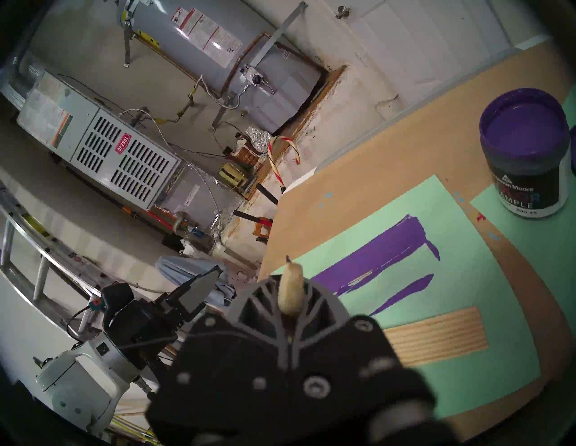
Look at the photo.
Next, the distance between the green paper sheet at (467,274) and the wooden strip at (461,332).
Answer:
around 4.7cm
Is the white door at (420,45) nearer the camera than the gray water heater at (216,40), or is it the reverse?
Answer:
the white door
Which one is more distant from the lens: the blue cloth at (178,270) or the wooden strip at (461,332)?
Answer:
the blue cloth
